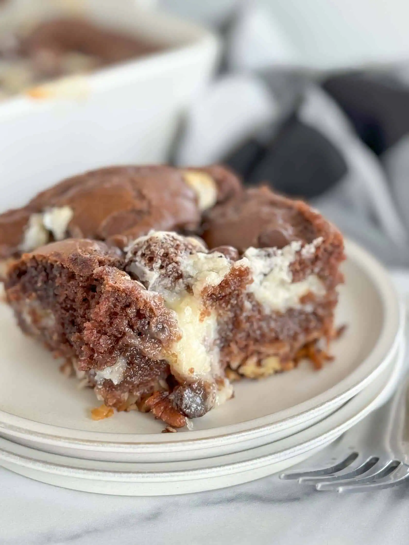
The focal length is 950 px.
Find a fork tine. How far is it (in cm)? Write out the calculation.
Position in the image: (344, 473)
Opposite edges: (300, 483), (378, 461)
Apparent size = sqrt((378 - 300)^2 + (483 - 461)^2) = 81 px
Real size ≈ 2.5 cm
Distance from the camera = focal length * real size / apparent size = 950 * 2.5 / 81 = 29.3 cm
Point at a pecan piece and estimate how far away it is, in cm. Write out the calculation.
Position in the image: (165, 410)
Opposite edges: (150, 396), (183, 425)
Apparent size = sqrt((183 - 150)^2 + (425 - 396)^2) = 44 px
Real size ≈ 1.4 cm
Distance from the camera = focal length * real size / apparent size = 950 * 1.4 / 44 = 30.2 cm
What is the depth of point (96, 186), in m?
0.34
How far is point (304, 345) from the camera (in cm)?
34.5
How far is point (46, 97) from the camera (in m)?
0.44
